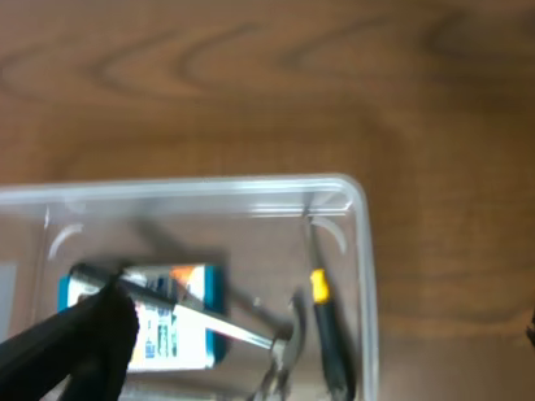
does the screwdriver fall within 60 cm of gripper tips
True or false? true
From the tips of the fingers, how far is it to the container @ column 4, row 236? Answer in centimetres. 38.7 cm
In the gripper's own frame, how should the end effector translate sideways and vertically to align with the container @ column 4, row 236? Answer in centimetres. 28.3 cm to the left, then 13.4 cm down
